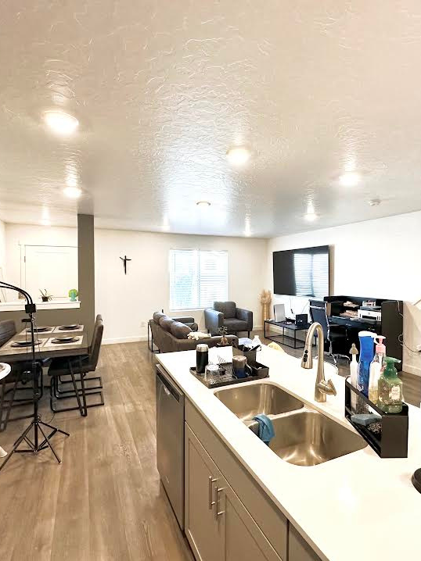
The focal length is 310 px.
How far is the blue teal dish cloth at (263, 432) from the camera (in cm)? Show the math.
Endpoints: (260, 414), (268, 445)
Real size ≈ 14.7 cm
Size in the image = √((268 - 260)² + (445 - 414)²) = 32 px
Distance = focal length · real size / size in the image = 310 · 14.7 / 32 = 142.4 cm
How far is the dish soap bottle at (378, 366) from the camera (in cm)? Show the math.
Endpoints: (382, 335), (370, 401)
Real size ≈ 26.2 cm
Size in the image = √((382 - 370)² + (401 - 335)²) = 67 px
Distance = focal length · real size / size in the image = 310 · 26.2 / 67 = 121.2 cm
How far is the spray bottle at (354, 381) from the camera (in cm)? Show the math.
Endpoints: (354, 344), (354, 409)
Real size ≈ 30.5 cm
Size in the image = 409 - 344 = 65 px
Distance = focal length · real size / size in the image = 310 · 30.5 / 65 = 145.5 cm
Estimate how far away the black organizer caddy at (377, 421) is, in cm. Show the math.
Endpoints: (346, 380), (406, 457)
Real size ≈ 35.1 cm
Size in the image = √((406 - 346)² + (457 - 380)²) = 98 px
Distance = focal length · real size / size in the image = 310 · 35.1 / 98 = 111.0 cm
